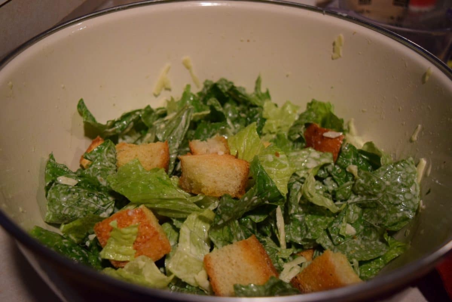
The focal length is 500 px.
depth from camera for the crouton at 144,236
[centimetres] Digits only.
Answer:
20.5
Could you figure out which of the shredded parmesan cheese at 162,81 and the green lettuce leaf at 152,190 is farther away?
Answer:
shredded parmesan cheese
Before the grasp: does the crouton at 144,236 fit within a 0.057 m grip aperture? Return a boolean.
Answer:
True
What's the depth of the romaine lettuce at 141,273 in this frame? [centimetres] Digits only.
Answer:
20.1
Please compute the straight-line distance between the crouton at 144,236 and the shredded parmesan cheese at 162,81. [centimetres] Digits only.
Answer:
10.3
